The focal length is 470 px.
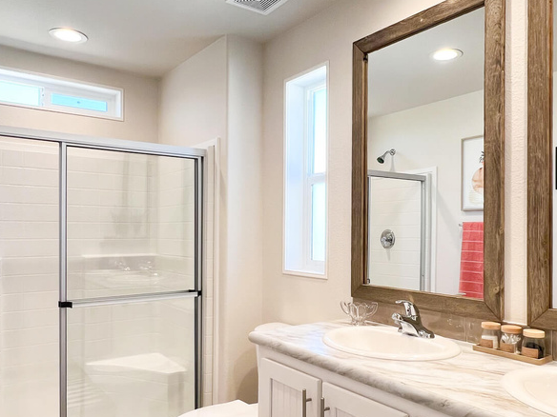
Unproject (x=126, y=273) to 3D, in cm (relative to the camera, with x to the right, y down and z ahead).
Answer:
(-87, 38, 273)

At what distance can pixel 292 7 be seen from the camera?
2.48m

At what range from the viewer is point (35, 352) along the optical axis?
276 centimetres

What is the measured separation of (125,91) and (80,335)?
75.2 inches

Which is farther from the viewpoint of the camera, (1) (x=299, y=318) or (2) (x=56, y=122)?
(2) (x=56, y=122)

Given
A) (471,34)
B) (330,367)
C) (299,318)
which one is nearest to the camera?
(330,367)

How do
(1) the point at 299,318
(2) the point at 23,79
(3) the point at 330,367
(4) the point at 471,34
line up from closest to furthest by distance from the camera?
1. (3) the point at 330,367
2. (4) the point at 471,34
3. (1) the point at 299,318
4. (2) the point at 23,79

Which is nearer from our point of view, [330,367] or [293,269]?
[330,367]

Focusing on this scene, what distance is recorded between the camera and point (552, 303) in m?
1.47

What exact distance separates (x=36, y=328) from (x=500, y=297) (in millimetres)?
2554

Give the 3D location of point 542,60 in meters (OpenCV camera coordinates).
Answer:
(0.85, -0.47, 1.52)

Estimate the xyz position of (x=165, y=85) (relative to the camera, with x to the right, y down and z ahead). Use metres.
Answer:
(-0.85, -0.93, 3.70)

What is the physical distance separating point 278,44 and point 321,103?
1.46ft

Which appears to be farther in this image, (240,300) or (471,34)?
(240,300)

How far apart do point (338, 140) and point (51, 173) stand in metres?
1.52

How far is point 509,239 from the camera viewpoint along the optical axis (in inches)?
63.5

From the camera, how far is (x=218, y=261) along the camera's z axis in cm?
280

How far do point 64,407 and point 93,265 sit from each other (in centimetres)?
76

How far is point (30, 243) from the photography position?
2767mm

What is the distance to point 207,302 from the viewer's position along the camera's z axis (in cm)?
285

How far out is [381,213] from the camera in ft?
6.89

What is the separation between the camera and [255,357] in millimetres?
2814

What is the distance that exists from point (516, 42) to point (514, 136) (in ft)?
1.06
